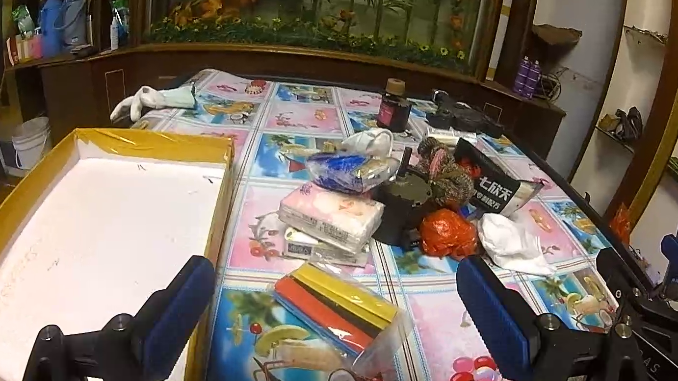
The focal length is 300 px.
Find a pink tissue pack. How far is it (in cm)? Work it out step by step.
Location: (343, 220)
Edge pixels: (282, 200), (374, 230)
Apparent size = sqrt((374 - 282)^2 + (230 - 200)^2) = 97 px
True size ≈ 7.8 cm
Distance from the camera = focal length * true size / apparent size = 300 * 7.8 / 97 = 24.1 cm
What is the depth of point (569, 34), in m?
1.229
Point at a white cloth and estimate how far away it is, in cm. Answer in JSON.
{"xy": [511, 247], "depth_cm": 26.1}
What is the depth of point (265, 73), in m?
1.305
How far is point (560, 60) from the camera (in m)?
1.371
